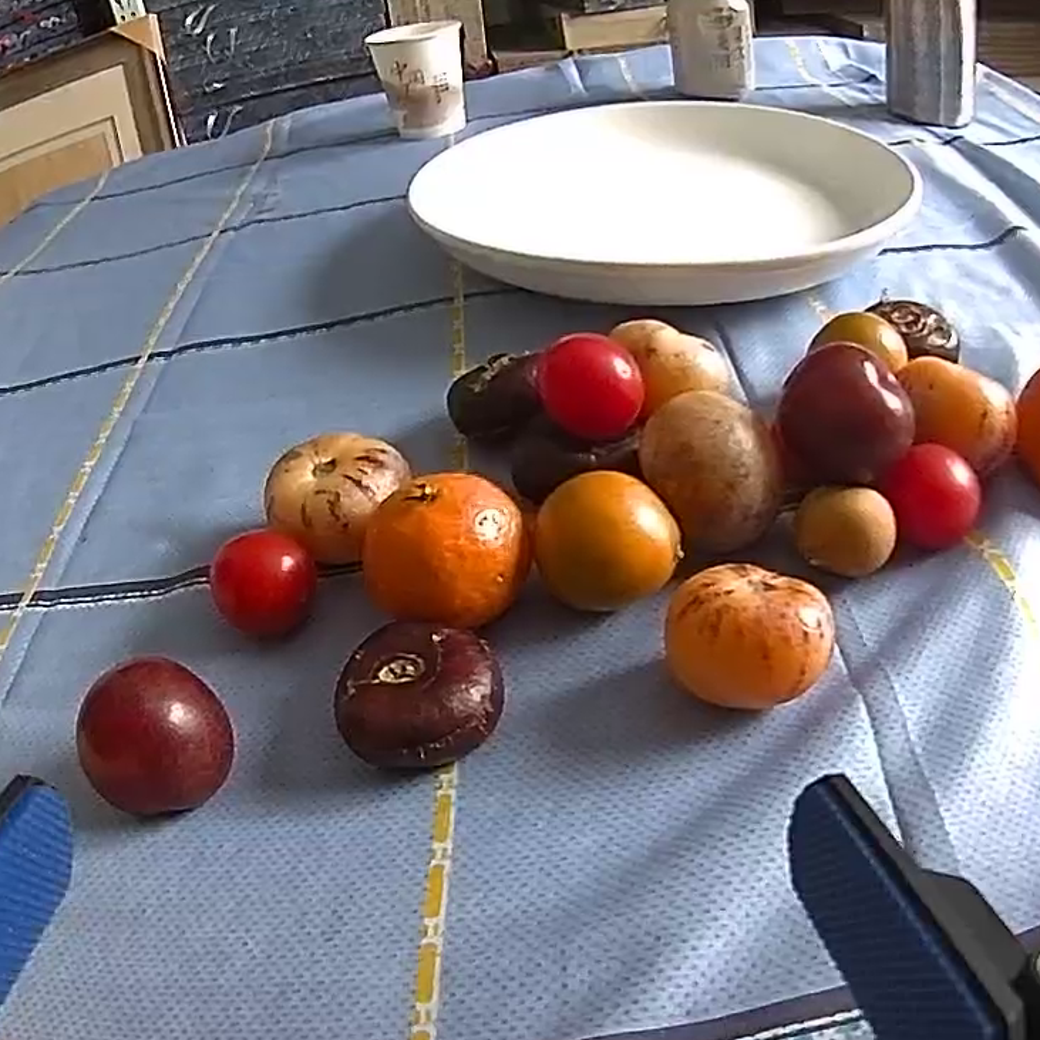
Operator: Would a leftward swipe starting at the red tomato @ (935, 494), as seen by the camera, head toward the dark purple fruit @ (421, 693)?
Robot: yes
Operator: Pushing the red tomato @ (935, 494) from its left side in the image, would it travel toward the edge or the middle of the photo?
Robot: the edge
